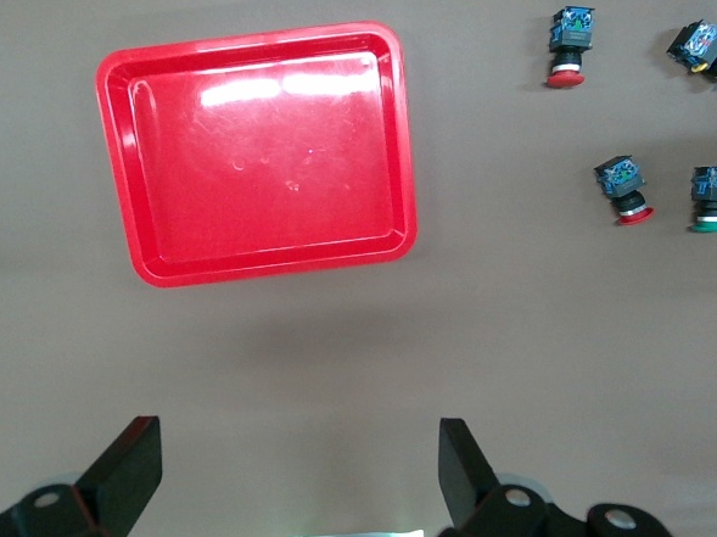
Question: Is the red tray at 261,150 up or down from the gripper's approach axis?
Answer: Move the gripper up.

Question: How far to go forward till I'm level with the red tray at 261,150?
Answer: Roughly 39.7 centimeters ahead of the tips.

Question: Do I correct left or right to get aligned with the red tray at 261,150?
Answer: Left, as far as I can tell.

